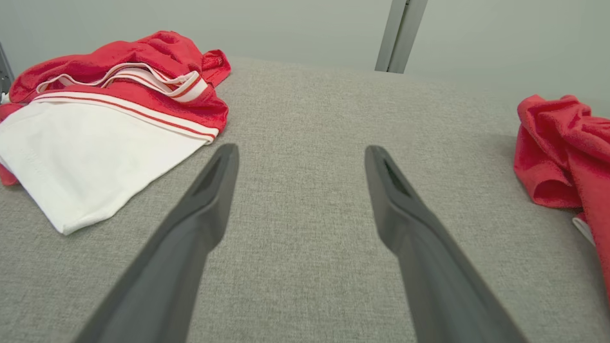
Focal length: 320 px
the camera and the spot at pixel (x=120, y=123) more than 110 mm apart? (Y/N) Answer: Y.
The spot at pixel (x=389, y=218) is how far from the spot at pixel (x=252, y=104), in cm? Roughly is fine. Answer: 28
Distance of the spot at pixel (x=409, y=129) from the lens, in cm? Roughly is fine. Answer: 33
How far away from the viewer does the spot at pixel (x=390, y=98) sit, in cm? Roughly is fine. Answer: 39
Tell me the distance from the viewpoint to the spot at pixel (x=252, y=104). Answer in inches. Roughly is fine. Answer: 13
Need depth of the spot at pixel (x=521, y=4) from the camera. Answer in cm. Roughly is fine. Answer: 68
